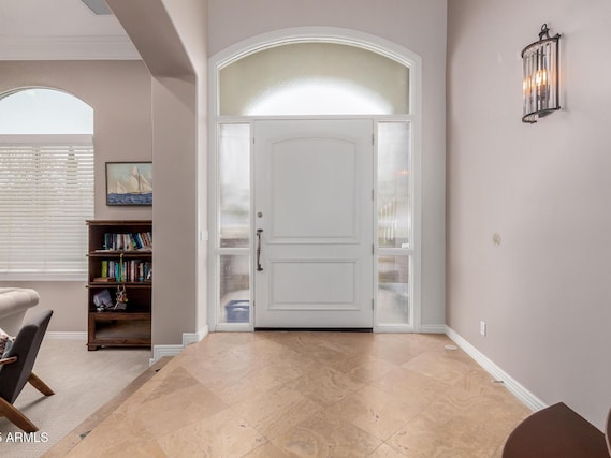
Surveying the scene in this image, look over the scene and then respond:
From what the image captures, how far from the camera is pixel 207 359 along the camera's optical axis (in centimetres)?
265

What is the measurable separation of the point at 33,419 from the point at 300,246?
8.10ft

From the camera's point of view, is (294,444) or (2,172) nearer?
(294,444)

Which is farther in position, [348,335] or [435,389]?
[348,335]

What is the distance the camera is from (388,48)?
3.22 meters

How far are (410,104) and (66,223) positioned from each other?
14.1 feet

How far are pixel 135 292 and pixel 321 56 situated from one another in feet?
11.2

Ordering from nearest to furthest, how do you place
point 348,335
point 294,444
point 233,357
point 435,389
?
point 294,444 < point 435,389 < point 233,357 < point 348,335

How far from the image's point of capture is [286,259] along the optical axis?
10.8 feet

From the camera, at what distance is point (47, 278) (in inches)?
154

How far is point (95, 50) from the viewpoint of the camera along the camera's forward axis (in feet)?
12.6

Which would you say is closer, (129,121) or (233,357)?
(233,357)

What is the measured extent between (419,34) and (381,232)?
2.09 m

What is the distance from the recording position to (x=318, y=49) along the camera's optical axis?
3.33 meters

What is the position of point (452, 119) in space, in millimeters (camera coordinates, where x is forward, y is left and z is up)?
(3002, -1448, 1075)

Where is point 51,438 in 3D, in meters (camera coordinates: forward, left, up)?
(2.16, 1.72, -1.42)

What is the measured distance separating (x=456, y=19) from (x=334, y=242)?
2470mm

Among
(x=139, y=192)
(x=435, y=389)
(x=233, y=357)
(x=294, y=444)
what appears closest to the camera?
(x=294, y=444)

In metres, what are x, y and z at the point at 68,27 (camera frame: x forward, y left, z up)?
(3.63, 2.70, 2.30)

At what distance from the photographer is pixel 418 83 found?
319 centimetres

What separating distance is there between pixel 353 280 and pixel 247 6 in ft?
10.2

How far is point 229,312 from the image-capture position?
3.36 meters

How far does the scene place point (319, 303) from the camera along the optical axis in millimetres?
3293
